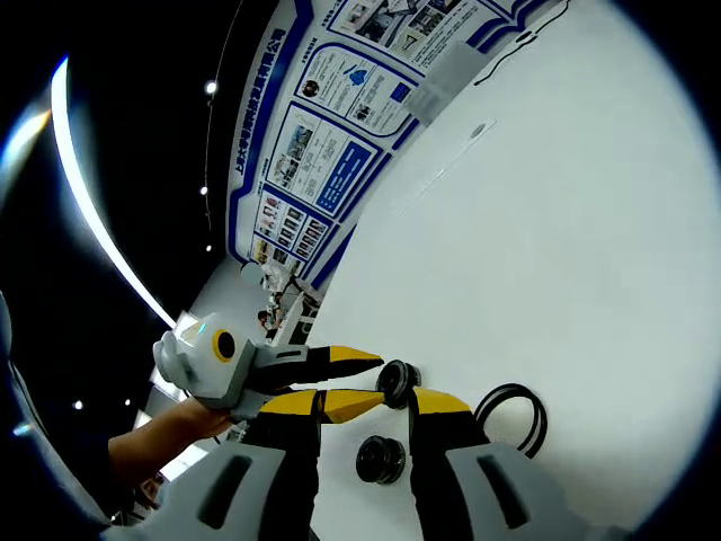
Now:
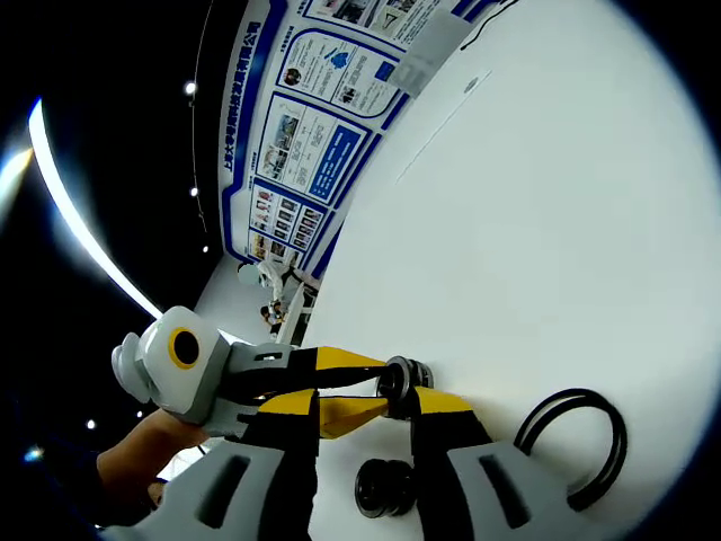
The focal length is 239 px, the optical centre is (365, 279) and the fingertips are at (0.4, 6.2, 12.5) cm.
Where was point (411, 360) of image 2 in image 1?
[407, 363]
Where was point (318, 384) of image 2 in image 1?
[330, 375]
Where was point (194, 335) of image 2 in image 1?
[232, 335]
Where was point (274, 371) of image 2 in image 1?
[295, 364]
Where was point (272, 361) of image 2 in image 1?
[292, 357]
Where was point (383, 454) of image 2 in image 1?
[382, 432]
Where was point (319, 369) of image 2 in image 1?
[333, 361]
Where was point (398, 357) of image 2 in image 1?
[396, 361]
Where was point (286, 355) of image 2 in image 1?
[305, 352]
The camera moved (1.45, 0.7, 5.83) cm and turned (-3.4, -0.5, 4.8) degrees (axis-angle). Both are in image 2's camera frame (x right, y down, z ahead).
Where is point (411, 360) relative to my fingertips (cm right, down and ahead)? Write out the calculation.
Same point in image 1: (407, 363)
Lens distortion: too large to triangulate
Depth ≈ 14.1 cm
Right of the camera ≈ 2.9 cm
Down from the camera ≈ 5.0 cm
From the fingertips = (right, down, depth) − fingertips = (2.9, 5.0, 14.1) − (0.4, 6.2, 12.5) = (2.5, -1.2, 1.6) cm
Is that point where the fingertips would close? no
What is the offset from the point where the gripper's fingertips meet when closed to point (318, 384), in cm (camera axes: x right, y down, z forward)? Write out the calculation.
Same point in image 1: (330, 375)
Lens distortion: too large to triangulate
Depth ≈ 15.1 cm
Right of the camera ≈ -3.2 cm
Down from the camera ≈ 7.3 cm
From the fingertips = (right, down, depth) − fingertips = (-3.2, 7.3, 15.1) − (0.4, 6.2, 12.5) = (-3.6, 1.1, 2.6) cm
Is that point where the fingertips would close? no
